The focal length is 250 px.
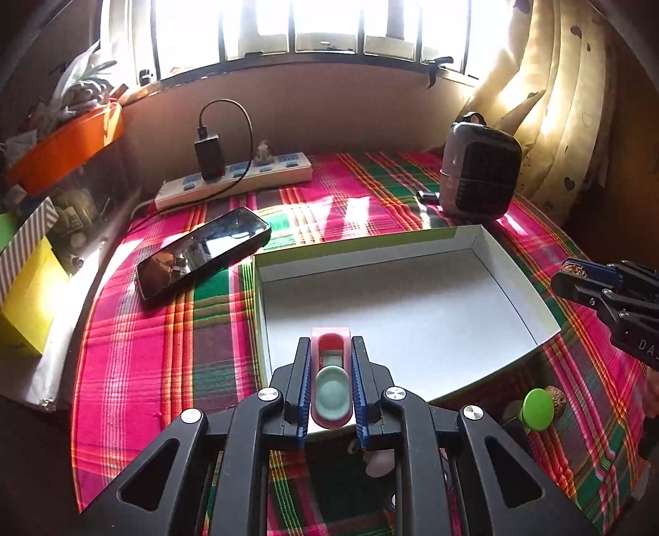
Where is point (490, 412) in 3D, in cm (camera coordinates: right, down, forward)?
(12.1, 9.9, 14.4)

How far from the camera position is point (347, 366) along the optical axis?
10.2 centimetres

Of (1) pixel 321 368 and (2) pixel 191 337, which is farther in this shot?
(2) pixel 191 337

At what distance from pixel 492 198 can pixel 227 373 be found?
358 millimetres

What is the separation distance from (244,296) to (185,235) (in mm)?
126

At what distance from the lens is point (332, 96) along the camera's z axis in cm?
41.3

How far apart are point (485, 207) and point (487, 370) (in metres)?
0.224

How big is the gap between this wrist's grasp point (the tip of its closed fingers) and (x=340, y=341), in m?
0.024

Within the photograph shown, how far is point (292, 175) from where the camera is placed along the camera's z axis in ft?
1.174

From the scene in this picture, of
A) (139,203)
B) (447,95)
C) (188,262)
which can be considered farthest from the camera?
(447,95)

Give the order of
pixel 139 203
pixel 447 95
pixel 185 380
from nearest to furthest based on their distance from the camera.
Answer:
pixel 185 380
pixel 139 203
pixel 447 95

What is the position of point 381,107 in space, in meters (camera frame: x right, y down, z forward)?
(0.110, -0.367, 0.444)

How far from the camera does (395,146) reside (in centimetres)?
51.2

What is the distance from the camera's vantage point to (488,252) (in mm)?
233

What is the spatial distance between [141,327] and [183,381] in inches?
3.13

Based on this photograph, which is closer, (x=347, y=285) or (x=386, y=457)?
(x=386, y=457)

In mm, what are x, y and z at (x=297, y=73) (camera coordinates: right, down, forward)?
(-61, -397, 367)

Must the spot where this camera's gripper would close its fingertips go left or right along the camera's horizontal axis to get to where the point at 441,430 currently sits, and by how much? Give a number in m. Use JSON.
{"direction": "right", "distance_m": 0.034}

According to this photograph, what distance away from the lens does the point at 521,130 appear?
42.2cm

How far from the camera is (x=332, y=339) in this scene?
10.9 cm

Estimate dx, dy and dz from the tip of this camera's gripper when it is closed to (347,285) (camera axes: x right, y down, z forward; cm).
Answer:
(1.7, -3.0, 9.4)

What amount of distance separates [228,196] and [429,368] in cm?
34.2

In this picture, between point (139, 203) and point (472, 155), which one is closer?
point (472, 155)

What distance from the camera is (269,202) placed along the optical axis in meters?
0.328

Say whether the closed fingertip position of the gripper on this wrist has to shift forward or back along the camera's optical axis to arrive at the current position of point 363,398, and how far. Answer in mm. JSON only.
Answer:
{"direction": "back", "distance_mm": 55}

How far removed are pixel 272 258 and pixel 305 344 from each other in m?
0.119

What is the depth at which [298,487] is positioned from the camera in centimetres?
11.7
